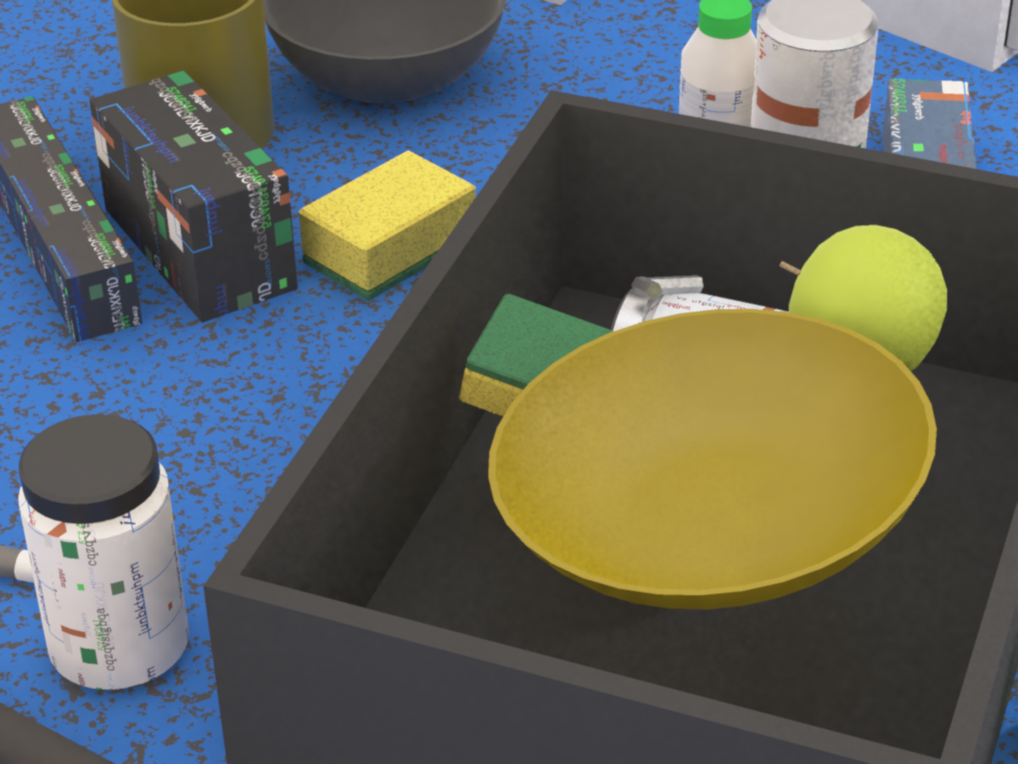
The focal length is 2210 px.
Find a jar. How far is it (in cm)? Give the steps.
Pixel: (103, 551)
Edges: (80, 416), (125, 687)
Apparent size = √((125 - 80)² + (687 - 416)²) = 275 px
Real size ≈ 12.3 cm
Depth = focal length × real size / apparent size = 2210 × 12.3 / 275 = 98.8 cm
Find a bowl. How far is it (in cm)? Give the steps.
Pixel: (383, 39)
Edges: (281, 51), (484, 51)
Apparent size = 484 - 281 = 203 px
Real size ≈ 12.4 cm
Depth = focal length × real size / apparent size = 2210 × 12.4 / 203 = 135.0 cm
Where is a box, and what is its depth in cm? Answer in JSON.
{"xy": [195, 194], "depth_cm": 116.3}
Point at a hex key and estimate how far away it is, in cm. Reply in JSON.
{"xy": [667, 285], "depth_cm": 108.4}
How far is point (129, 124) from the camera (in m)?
1.219
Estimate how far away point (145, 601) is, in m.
0.956
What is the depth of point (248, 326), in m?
1.198
